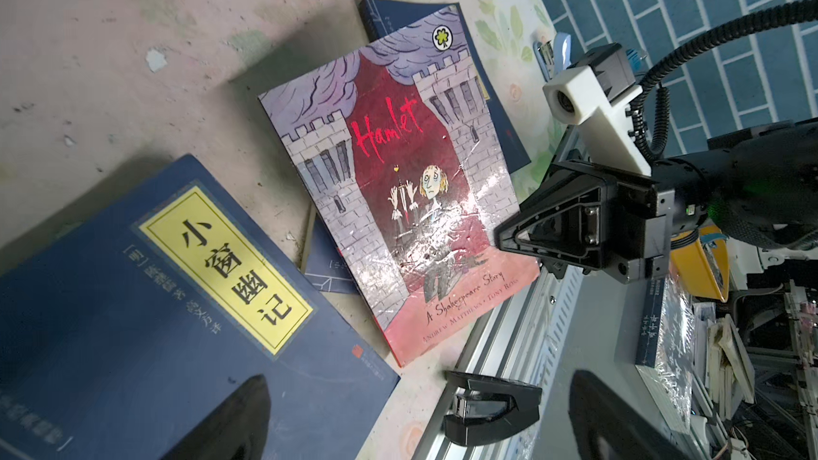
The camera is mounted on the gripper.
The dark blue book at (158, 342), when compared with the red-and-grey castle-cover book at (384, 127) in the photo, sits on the left.
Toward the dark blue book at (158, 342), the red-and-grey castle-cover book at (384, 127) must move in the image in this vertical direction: down.
